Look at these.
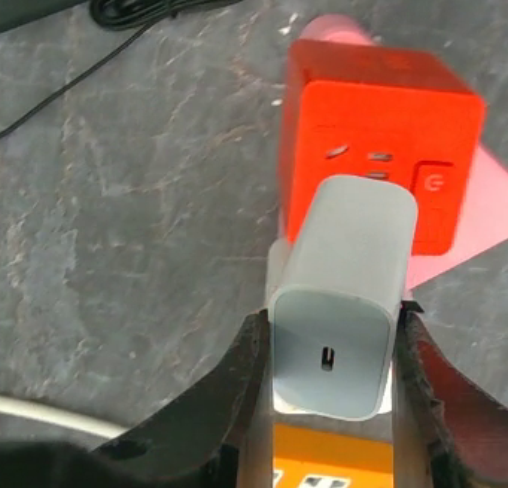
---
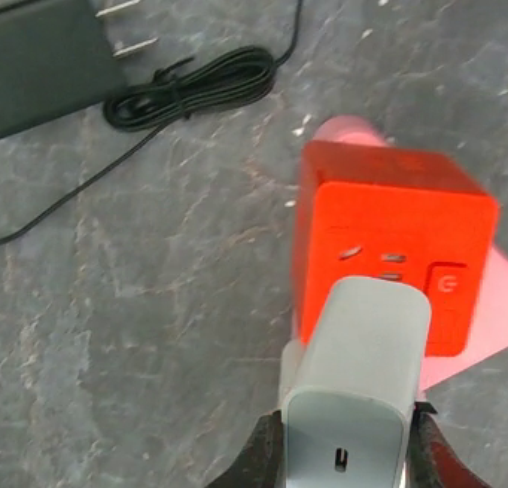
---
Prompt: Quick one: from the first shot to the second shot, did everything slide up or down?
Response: Down.

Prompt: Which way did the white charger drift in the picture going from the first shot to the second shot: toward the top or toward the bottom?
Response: Toward the bottom.

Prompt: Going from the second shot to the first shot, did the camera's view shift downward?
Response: Yes.

